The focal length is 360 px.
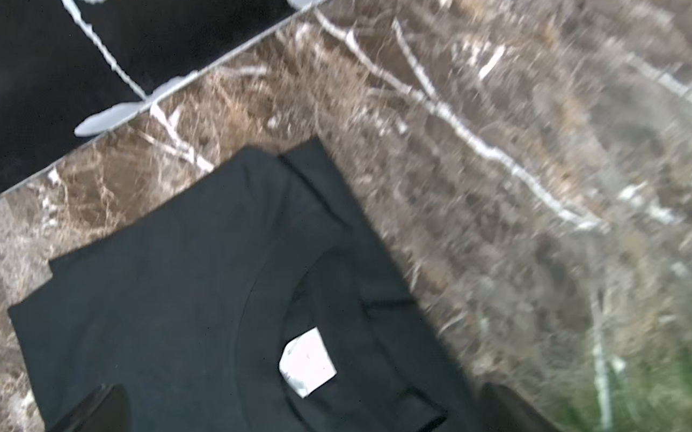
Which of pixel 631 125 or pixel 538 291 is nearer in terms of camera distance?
pixel 538 291

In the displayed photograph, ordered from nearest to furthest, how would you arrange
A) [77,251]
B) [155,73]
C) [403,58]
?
[77,251], [155,73], [403,58]

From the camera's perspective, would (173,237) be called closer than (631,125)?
Yes

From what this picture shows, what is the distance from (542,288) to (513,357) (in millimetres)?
54

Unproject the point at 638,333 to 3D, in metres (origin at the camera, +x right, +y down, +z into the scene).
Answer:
(0.211, 0.079, 0.298)

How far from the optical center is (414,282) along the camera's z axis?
27.3 centimetres

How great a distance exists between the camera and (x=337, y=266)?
251mm

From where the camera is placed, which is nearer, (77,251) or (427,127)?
(77,251)

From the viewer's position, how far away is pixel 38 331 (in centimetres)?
19.8

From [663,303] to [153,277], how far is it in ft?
1.22

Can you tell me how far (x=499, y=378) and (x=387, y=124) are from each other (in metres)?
0.19

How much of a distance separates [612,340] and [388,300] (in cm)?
17.0

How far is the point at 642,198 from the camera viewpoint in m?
0.33

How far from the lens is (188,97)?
27.0cm

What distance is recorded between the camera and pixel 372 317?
9.76 inches

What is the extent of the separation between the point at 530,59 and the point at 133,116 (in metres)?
0.35

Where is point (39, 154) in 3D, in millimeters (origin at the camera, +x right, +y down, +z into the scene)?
(-244, -46, 258)

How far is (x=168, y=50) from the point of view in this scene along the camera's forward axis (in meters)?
0.28

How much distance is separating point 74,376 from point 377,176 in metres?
0.23

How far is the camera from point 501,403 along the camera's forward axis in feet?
0.31

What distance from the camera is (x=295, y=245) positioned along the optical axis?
0.24m

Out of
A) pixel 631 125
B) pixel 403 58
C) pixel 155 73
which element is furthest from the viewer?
pixel 631 125

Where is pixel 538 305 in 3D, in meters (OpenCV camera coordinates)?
(0.138, 0.060, 0.288)
